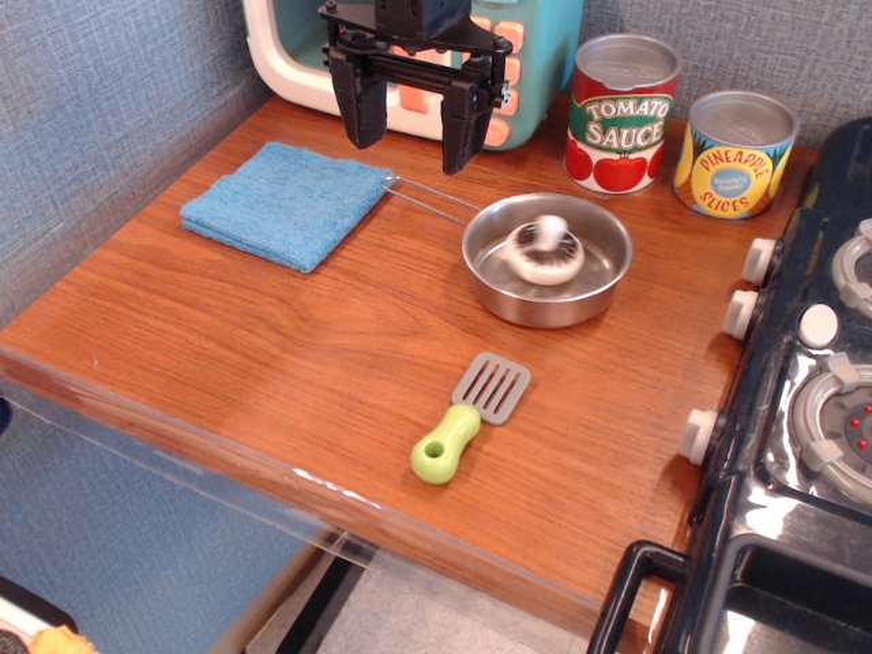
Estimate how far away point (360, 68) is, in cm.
41.1
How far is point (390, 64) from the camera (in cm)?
40.6
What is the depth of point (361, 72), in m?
0.42
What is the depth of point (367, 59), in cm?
41.1
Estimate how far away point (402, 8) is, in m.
0.38
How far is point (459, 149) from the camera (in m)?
0.40
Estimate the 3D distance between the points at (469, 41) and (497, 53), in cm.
1.6
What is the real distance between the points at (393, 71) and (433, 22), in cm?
3.6
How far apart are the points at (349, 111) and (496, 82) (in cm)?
8.3
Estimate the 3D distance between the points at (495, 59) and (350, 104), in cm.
8.4
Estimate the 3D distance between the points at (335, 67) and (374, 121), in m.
0.04
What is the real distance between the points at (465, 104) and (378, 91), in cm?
7.0
